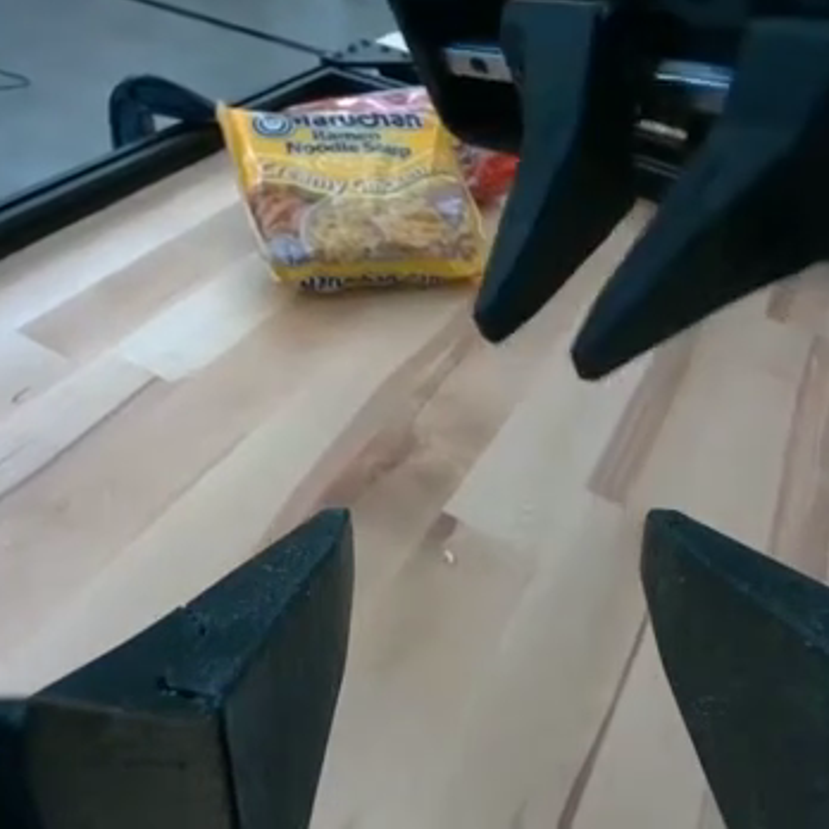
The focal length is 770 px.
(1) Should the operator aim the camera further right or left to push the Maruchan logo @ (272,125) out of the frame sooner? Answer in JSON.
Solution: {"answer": "right"}
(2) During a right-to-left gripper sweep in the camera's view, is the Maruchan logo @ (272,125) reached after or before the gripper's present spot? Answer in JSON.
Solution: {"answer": "after"}
